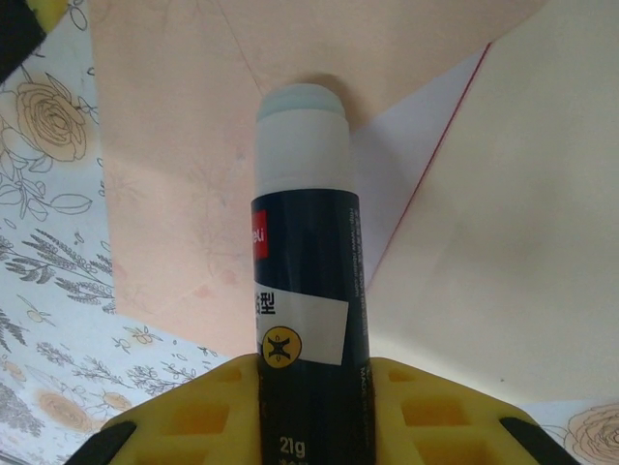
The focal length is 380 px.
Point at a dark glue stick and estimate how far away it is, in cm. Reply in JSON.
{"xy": [316, 389], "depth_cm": 7.2}
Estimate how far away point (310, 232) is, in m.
0.077
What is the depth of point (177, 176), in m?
0.119
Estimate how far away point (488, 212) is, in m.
0.098
